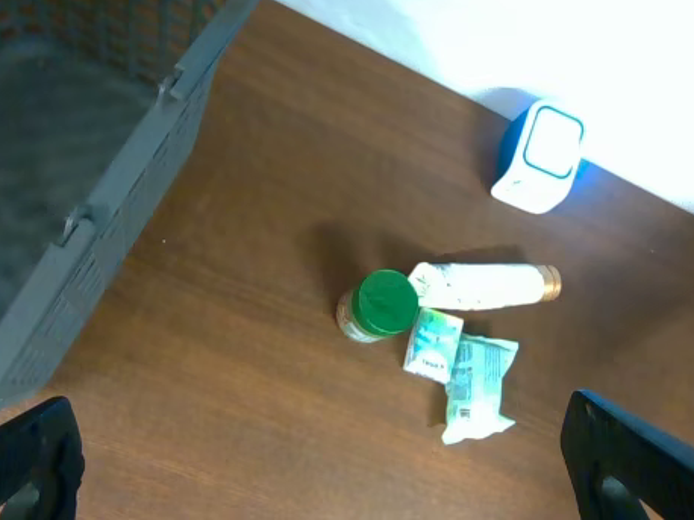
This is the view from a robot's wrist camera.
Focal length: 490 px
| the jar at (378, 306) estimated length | 91 millimeters. |
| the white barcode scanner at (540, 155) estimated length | 144 millimeters. |
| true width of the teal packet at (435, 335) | 55 millimeters. |
